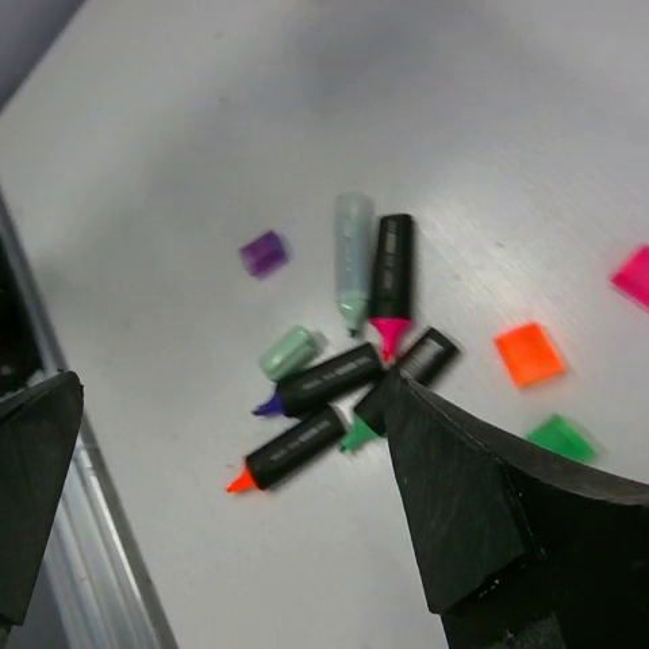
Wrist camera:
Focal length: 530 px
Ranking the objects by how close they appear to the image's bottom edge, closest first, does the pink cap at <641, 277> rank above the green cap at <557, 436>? no
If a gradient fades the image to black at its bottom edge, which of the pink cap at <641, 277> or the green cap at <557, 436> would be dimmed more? the green cap
